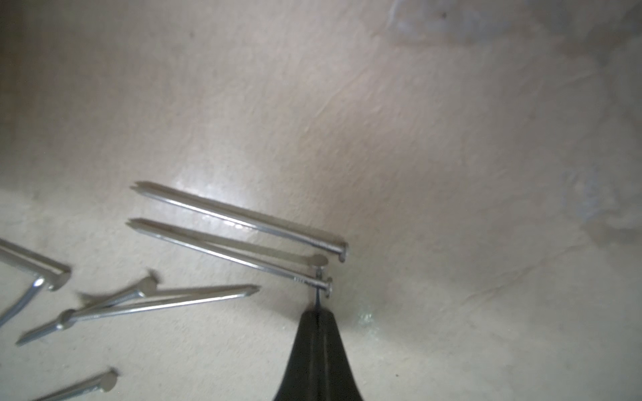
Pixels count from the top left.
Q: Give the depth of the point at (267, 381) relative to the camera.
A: About 10.6 cm
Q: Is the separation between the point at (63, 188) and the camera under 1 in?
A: No
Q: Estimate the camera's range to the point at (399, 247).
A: About 8.0 cm
